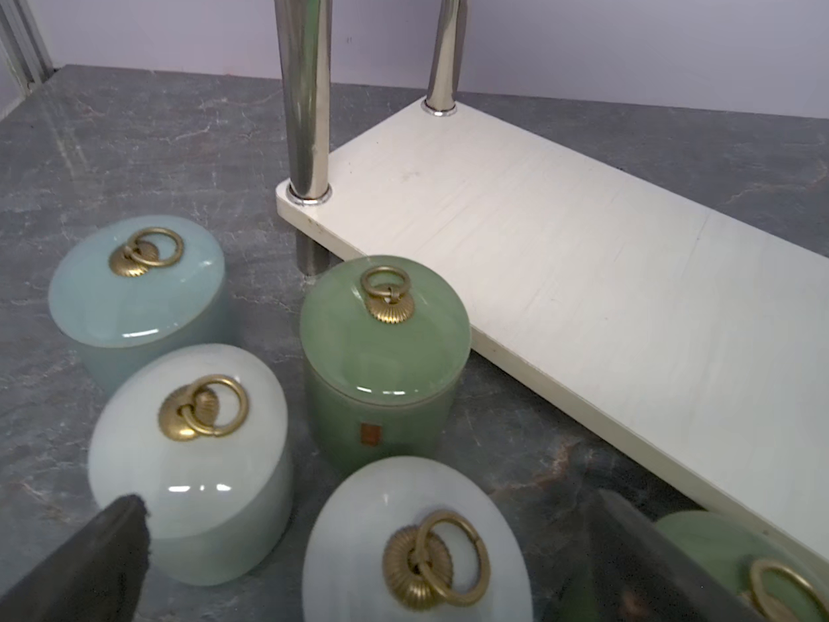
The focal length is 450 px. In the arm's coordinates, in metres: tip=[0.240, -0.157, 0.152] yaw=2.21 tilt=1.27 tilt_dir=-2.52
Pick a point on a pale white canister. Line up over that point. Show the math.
Pale white canister: at (196, 455)
Spot straight below the gripper: (341, 590)
Error right in the picture ≈ -0.053 m
Error up in the picture ≈ 0.037 m
Picture right, in the arm's axes = (cos(yaw), sin(yaw)) = (cos(2.21), sin(2.21)) = (-0.597, 0.803)
Picture up, in the arm's axes = (-sin(yaw), cos(yaw)) = (-0.803, -0.597)
Move = error right · picture right + error up · picture up = -0.053 · (-0.597, 0.803) + 0.037 · (-0.803, -0.597) = (0.002, -0.065) m
Target = tip + move = (0.240, -0.157) + (0.002, -0.065) = (0.242, -0.222) m
Length of the move = √(0.002² + (-0.065)²) = 0.065 m
Lined up before moving (within 0.02 m)? 0.065 ≥ 0.02, so no
